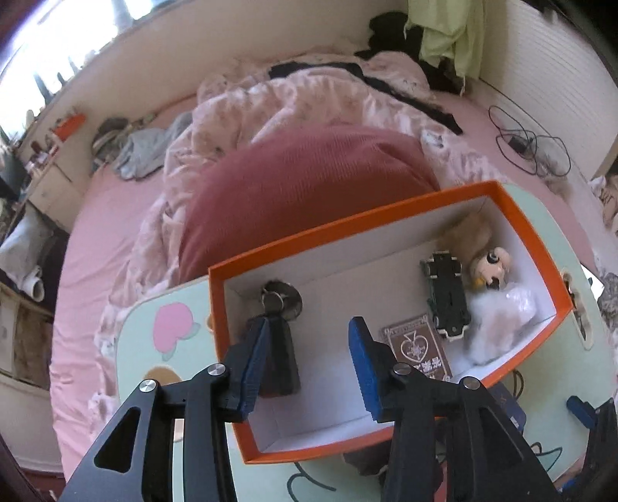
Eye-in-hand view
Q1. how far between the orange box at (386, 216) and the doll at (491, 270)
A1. 9.7 centimeters

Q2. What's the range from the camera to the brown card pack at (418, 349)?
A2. 14.4 centimeters

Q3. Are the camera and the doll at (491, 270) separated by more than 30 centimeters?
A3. no

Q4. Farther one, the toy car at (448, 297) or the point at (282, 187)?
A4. the point at (282, 187)

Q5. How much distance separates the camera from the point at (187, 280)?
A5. 23.5 centimeters

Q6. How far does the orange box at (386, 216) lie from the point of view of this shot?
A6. 15.5 centimeters

